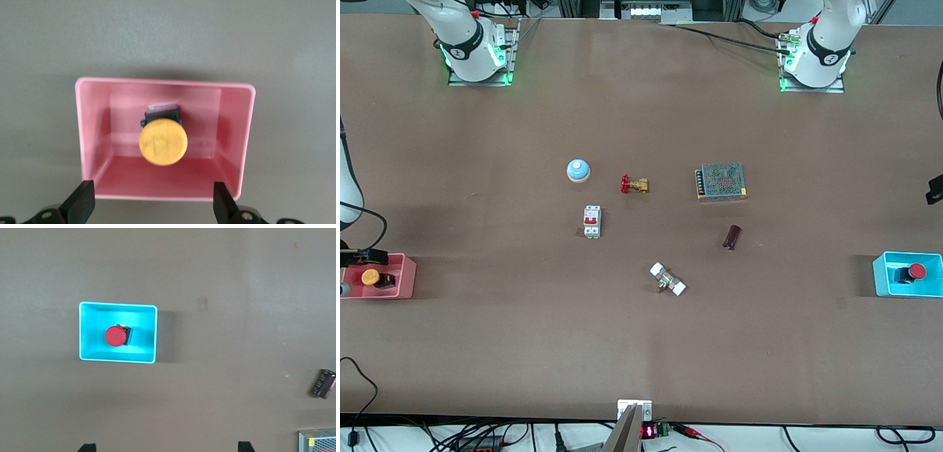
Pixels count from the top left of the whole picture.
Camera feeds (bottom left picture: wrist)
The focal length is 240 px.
### Is the cyan bin near x=86, y=330 positioned less than 20 cm from the arm's fingertips?
(a) Yes (b) No
b

### Would you say the red button near x=115, y=336 is left or right of the gripper?
(a) left (b) right
a

### Teleop check — nudging the hand 50 cm forward, would it still be short of the red button near x=115, y=336?
(a) Yes (b) No
b

### Where is the red button near x=115, y=336 vertically relative to where my hand is pointing, in the wrist camera image?
(a) 7.6 cm up (b) 7.6 cm down
a

